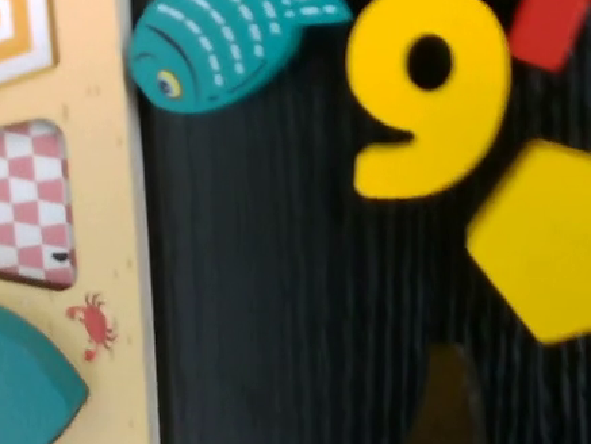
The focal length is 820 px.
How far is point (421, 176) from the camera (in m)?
0.143
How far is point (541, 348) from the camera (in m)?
0.159
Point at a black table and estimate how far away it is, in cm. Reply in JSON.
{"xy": [290, 312], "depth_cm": 16.5}
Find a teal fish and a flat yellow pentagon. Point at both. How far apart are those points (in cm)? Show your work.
Teal fish: pixel (226, 30), depth ~ 14.5 cm
Flat yellow pentagon: pixel (574, 237), depth ~ 14.3 cm
Difference across the image ~ 7.1 cm
Depth difference = 14.5 - 14.3 = 0.2 cm
Straight-line distance = sqrt(difference across the image**2 + depth difference**2) = sqrt(7.1**2 + 0.2**2) = 7.1 cm
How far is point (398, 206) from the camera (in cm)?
15.8
